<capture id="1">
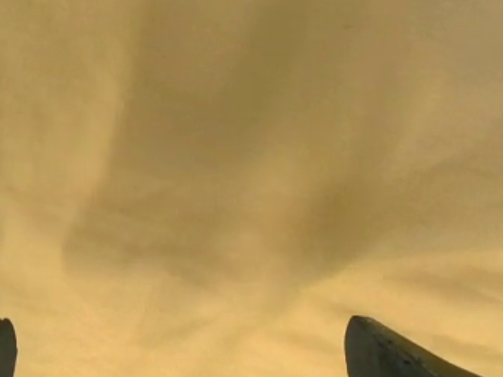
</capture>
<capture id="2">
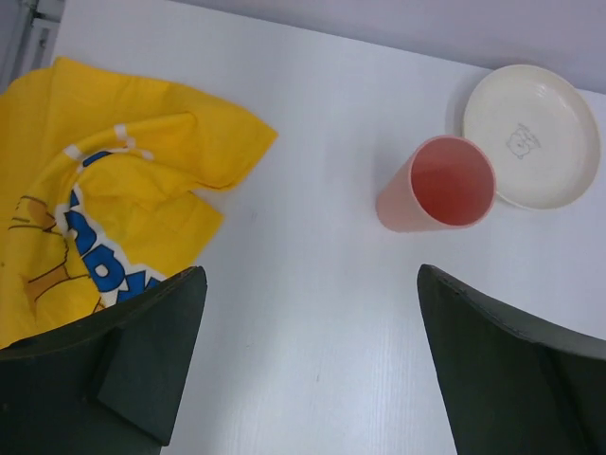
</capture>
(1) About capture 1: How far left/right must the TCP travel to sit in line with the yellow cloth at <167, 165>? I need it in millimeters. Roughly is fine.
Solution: left by 3 mm
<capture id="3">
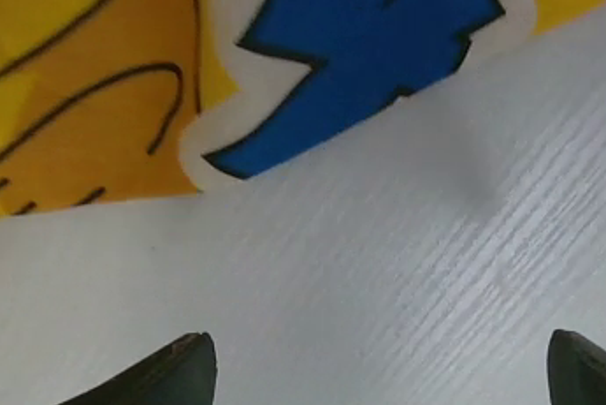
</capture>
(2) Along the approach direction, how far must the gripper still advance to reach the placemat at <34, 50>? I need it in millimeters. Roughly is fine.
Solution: 49 mm
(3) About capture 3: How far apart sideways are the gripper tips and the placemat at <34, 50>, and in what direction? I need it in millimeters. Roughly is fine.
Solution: left by 76 mm
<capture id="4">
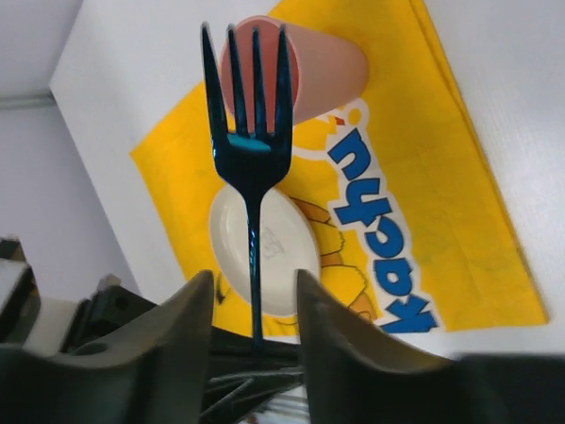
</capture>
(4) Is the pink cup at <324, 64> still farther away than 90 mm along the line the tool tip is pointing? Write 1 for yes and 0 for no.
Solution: 1
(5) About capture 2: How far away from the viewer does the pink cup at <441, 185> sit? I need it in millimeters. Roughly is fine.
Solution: 402 mm
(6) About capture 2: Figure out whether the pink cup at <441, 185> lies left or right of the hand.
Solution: right
